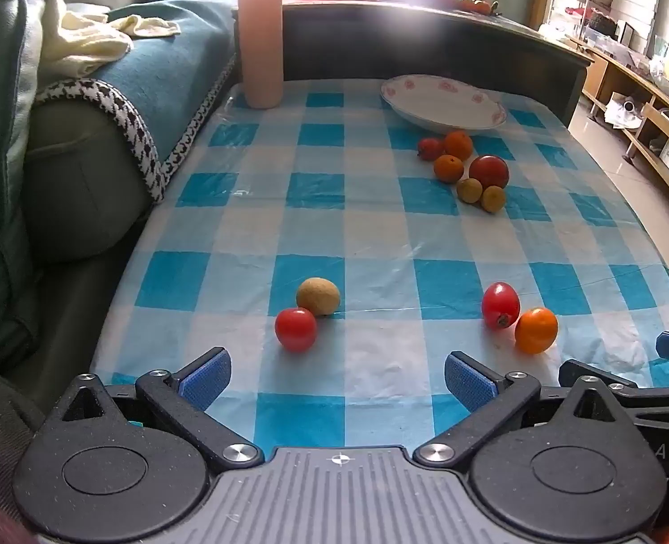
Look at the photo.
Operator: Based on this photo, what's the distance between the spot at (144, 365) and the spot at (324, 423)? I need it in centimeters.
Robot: roughly 13.4 cm
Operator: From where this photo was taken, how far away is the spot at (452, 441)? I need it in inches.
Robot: Somewhere near 2.5 in.
